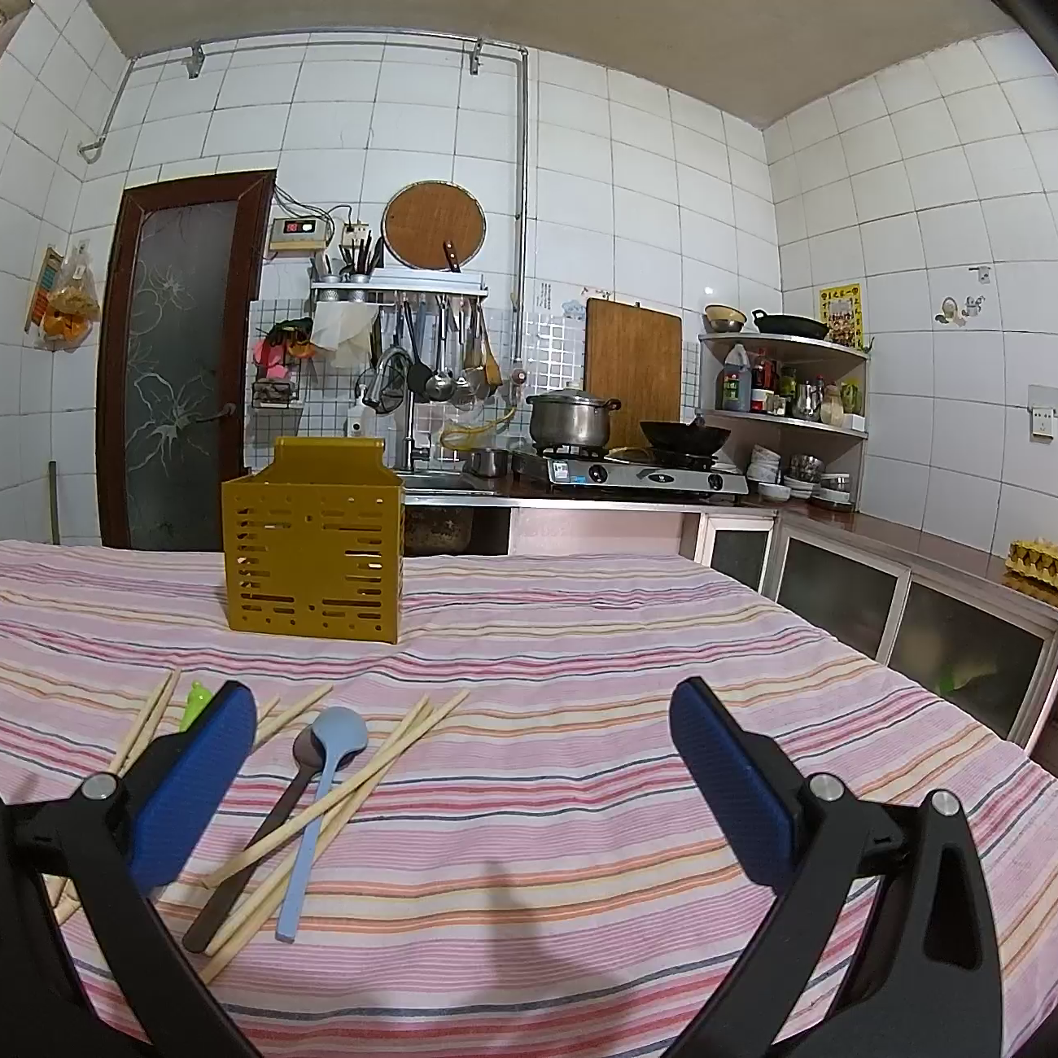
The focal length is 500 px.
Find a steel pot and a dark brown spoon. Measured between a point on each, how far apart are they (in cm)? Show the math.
Steel pot: pixel (573, 416), depth ≈ 138.4 cm
Dark brown spoon: pixel (233, 891), depth ≈ 14.8 cm
Gap across the image ≈ 63.6 cm
Depth gap = 138.4 − 14.8 = 123.6 cm
Total distance = √(gap across the image² + depth gap²) = √(63.6² + 123.6²) = 139.0 cm
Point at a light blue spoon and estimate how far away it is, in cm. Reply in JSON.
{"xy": [303, 863], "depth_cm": 17.0}
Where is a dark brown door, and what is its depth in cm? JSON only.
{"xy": [178, 359], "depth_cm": 153.0}
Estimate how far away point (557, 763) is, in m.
0.255
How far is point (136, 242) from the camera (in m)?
1.371
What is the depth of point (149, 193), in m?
1.320
